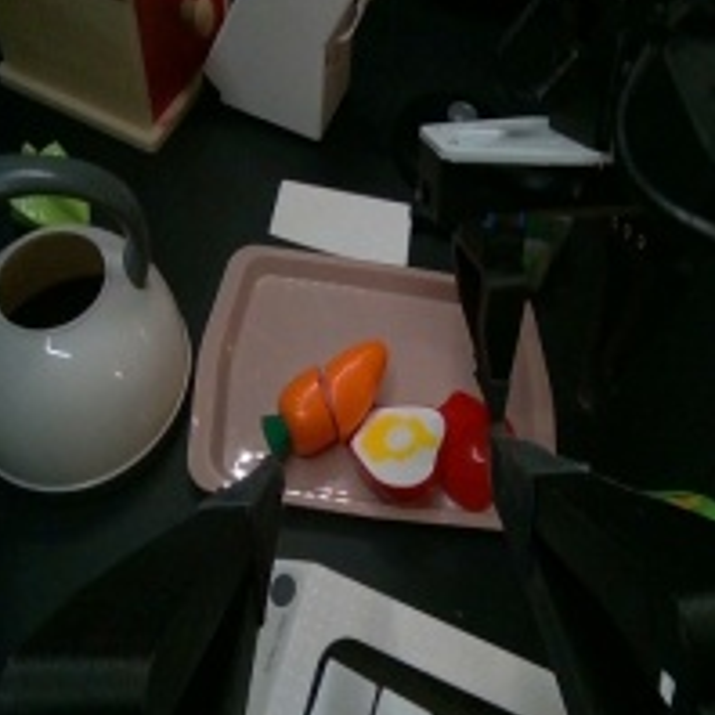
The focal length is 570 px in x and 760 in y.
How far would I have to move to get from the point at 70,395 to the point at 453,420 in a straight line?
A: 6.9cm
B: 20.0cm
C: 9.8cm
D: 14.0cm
B: 20.0cm
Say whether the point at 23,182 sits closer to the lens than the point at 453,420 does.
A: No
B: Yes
B: Yes
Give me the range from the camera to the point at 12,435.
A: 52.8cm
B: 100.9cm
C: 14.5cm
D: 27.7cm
D: 27.7cm
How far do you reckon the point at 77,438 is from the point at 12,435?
2.9cm
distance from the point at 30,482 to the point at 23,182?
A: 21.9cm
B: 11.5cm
B: 11.5cm
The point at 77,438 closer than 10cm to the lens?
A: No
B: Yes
A: No
